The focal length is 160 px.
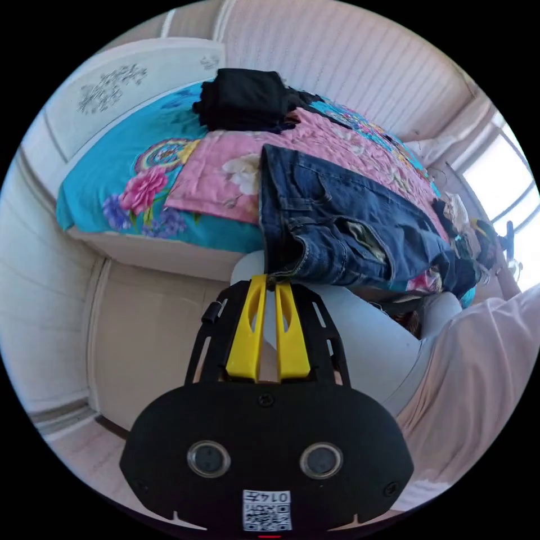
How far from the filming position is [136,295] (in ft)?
2.629

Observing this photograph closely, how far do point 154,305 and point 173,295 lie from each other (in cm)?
14.7

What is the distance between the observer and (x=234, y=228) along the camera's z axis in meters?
0.355

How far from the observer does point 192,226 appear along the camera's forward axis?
0.344m

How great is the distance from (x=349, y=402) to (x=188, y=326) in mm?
988

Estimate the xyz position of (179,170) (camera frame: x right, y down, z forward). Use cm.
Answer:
(-24.5, -27.9, 32.0)

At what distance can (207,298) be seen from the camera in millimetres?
908

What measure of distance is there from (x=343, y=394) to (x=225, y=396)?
0.145 ft

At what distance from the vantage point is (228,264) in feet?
1.547

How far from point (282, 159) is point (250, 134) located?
0.211 meters

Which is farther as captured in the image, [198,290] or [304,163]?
[198,290]

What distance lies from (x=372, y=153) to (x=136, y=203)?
115.1cm

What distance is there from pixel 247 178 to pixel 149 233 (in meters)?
0.301

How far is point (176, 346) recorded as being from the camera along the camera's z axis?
31.27 inches

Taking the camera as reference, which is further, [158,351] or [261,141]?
[158,351]

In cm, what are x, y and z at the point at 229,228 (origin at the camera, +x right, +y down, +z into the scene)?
(-10.1, -11.1, 35.5)

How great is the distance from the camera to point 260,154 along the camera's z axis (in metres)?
0.374

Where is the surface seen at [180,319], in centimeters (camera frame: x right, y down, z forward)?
(-55.2, 26.0, 84.0)

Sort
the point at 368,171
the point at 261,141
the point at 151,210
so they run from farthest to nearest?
the point at 368,171 → the point at 261,141 → the point at 151,210

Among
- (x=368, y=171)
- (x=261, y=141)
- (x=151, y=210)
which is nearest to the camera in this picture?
(x=151, y=210)

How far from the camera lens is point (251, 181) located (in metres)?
0.345

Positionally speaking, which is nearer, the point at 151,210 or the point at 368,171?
the point at 151,210

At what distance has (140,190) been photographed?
0.971 feet
